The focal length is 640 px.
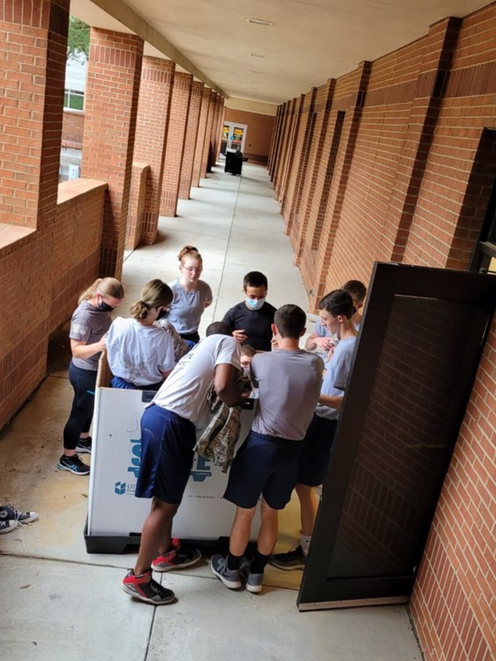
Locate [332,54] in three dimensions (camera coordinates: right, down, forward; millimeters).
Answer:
(1192, -3896, 9240)

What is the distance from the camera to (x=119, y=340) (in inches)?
166

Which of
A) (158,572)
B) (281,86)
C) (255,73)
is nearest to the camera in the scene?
(158,572)

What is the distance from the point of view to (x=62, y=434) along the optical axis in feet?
18.8

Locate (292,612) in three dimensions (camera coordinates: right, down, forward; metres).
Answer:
(0.29, 1.80, 4.04)

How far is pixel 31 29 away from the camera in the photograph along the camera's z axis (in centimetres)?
555

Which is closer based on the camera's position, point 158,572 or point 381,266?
point 381,266

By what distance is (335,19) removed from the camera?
6.32 metres

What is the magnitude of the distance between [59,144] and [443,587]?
521 centimetres

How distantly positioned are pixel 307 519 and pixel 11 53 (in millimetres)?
4593

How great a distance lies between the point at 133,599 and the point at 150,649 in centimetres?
41

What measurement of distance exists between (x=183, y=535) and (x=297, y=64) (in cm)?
956

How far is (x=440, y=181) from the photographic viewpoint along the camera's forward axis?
5362 mm

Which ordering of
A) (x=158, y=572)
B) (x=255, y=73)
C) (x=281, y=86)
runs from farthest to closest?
(x=281, y=86) → (x=255, y=73) → (x=158, y=572)

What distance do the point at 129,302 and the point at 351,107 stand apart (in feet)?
14.9

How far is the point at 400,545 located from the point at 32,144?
4501mm

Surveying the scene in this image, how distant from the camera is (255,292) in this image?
5369 millimetres

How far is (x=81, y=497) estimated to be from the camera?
191 inches

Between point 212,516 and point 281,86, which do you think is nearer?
point 212,516

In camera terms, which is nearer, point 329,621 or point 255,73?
point 329,621

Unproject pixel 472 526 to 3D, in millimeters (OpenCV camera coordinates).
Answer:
(1243, 1090, 3529)

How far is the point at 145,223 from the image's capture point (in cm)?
1365

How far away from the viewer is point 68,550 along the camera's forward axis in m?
4.26
